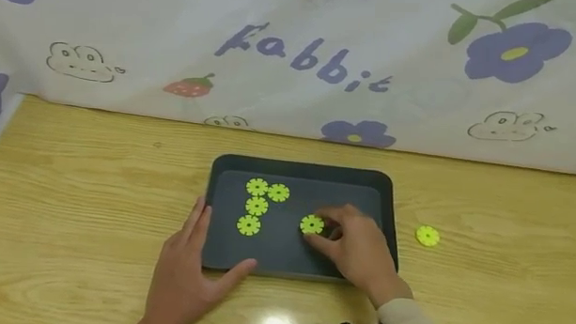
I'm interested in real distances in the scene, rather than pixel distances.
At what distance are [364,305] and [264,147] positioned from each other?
0.288 metres

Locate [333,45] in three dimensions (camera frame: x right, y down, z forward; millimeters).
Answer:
(55, -155, 543)

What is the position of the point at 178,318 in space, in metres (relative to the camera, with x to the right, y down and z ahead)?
(-0.125, 0.197, 0.553)

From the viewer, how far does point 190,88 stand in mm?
656

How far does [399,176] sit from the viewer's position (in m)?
0.737

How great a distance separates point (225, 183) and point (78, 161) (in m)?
0.226

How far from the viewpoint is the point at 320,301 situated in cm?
61.3

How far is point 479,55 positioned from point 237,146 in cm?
38.0

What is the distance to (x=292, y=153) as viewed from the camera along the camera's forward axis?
72.8 cm

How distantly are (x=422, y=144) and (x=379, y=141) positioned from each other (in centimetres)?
6.9

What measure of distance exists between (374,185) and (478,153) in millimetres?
175

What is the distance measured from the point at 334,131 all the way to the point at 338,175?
0.252 ft

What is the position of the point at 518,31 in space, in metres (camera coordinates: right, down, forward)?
(0.255, -0.160, 0.495)

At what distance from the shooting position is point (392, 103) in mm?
639

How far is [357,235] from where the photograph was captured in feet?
1.855

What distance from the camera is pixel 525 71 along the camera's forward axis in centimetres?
54.9

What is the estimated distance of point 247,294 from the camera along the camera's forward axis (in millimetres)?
620

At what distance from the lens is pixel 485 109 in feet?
2.063
